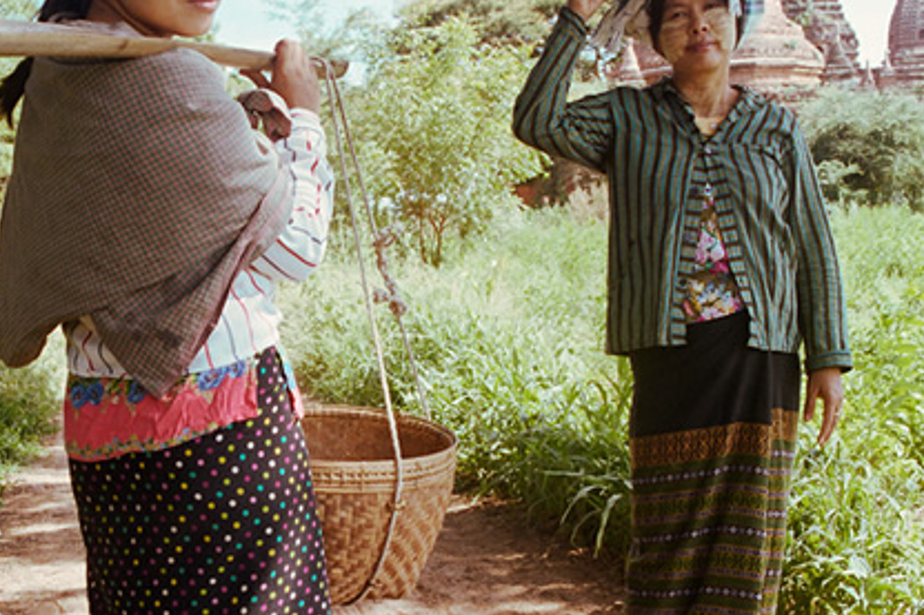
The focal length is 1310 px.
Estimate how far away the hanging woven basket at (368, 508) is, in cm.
250.2
